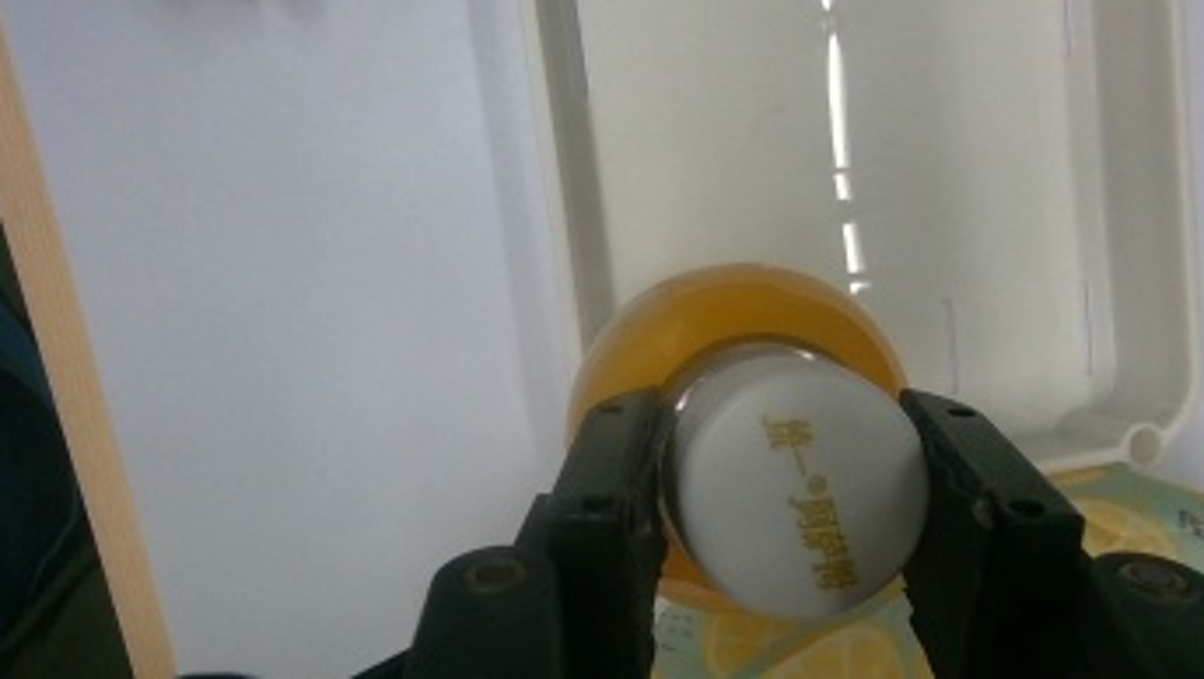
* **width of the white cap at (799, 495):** 0.030 m.
